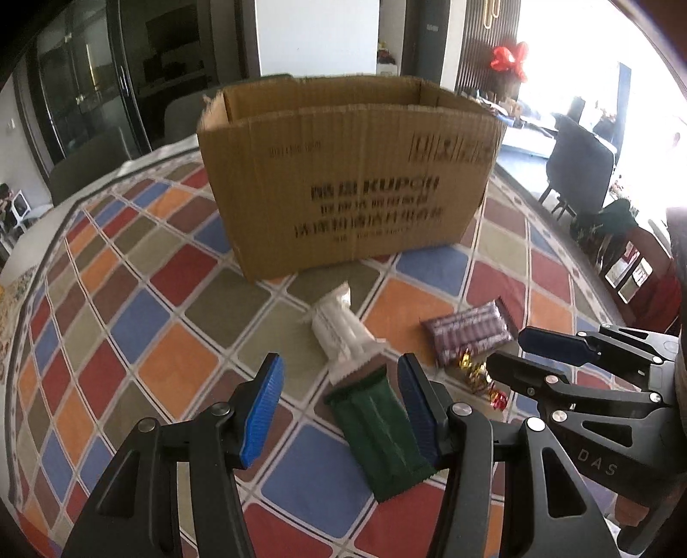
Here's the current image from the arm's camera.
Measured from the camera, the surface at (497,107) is 162.4 cm away.
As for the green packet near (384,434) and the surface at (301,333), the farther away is the surface at (301,333).
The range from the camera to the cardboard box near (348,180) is 17.0 cm.
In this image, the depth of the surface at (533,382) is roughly 9.9 cm.
